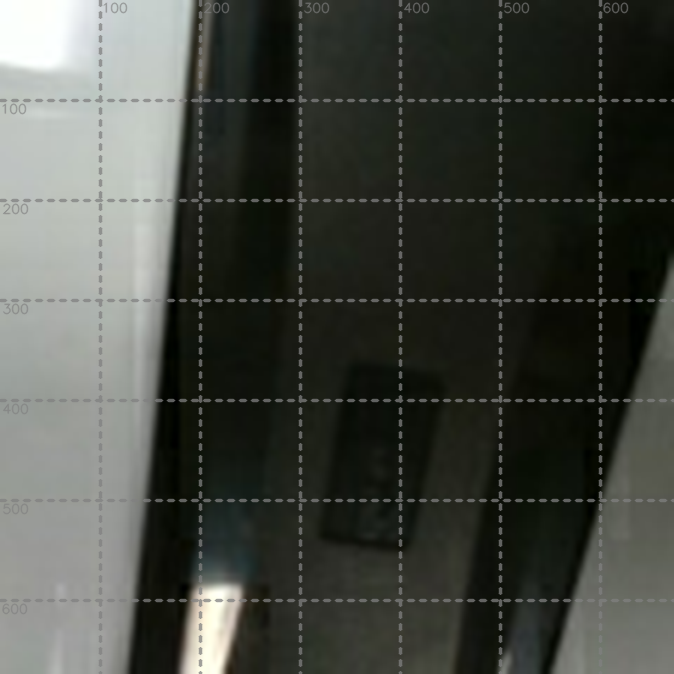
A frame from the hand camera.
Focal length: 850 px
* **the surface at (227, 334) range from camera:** 0.089 m.
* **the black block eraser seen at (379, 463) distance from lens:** 0.091 m.
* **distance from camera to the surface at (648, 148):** 0.078 m.
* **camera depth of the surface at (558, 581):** 0.095 m.
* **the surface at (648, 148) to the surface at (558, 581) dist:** 0.047 m.
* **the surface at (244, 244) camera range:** 0.085 m.
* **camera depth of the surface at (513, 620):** 0.097 m.
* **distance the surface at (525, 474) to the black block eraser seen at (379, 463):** 0.016 m.
